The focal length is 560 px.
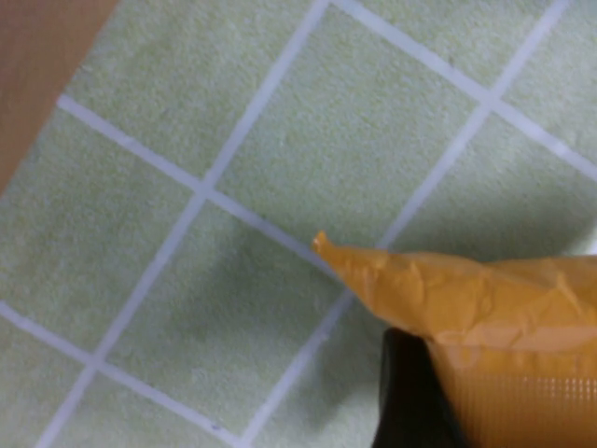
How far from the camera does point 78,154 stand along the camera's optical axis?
0.417 ft

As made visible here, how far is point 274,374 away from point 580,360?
0.070 meters

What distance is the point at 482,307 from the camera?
0.094 m

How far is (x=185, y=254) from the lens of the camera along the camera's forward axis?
0.132 meters

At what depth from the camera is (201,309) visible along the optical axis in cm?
13.4

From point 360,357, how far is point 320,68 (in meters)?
0.068

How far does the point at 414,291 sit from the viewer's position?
0.095 meters

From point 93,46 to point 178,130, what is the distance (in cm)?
2.4

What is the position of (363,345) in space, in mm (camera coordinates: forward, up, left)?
(136, -28, -17)

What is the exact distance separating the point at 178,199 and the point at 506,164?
0.075 metres

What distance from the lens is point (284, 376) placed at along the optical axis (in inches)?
5.43

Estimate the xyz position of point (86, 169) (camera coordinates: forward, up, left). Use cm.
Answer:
(12.8, 1.4, 4.7)

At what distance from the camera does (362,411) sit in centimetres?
14.0

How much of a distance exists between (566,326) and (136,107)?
3.78 inches

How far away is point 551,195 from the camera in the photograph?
0.129m

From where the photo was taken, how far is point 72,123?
125mm

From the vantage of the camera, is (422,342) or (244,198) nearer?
(422,342)

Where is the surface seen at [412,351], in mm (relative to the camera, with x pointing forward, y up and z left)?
(100, -21, -21)

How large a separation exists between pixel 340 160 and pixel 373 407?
0.061 meters

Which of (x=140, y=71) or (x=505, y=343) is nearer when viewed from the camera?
(x=505, y=343)
